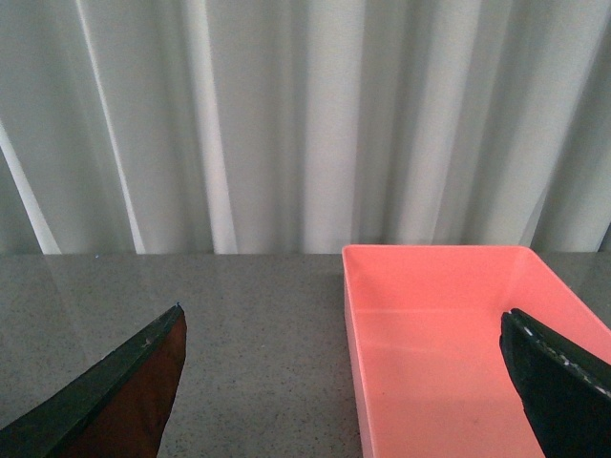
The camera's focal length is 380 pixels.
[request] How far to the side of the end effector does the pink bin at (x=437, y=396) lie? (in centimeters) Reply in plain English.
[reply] Measured sideways from the fingers, the position of the pink bin at (x=437, y=396) is 13.6 cm right.
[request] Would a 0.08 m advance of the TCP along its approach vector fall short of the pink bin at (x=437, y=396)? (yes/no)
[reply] Yes
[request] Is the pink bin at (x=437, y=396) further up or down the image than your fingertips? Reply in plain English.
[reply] The pink bin at (x=437, y=396) is further down in the image.
